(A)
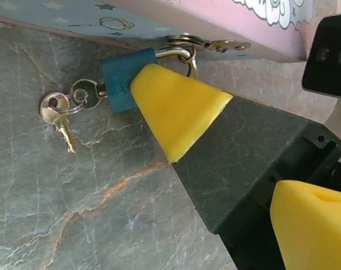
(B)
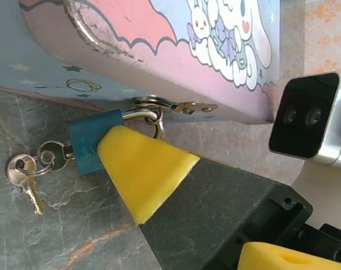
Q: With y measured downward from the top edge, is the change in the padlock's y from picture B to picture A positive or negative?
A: negative
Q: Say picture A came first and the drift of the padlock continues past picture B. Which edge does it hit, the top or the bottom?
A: the bottom
